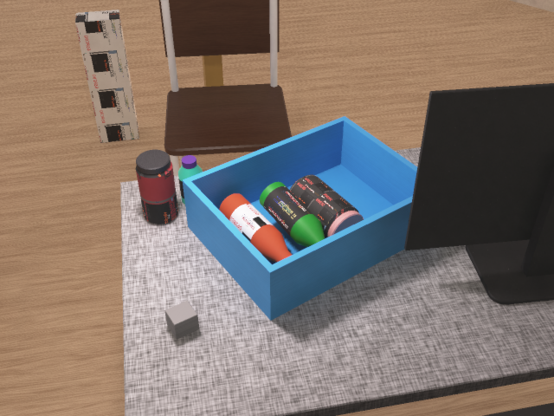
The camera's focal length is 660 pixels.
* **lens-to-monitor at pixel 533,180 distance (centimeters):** 110.8
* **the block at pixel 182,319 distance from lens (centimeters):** 111.3
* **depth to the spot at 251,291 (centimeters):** 118.5
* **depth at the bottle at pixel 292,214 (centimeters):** 123.4
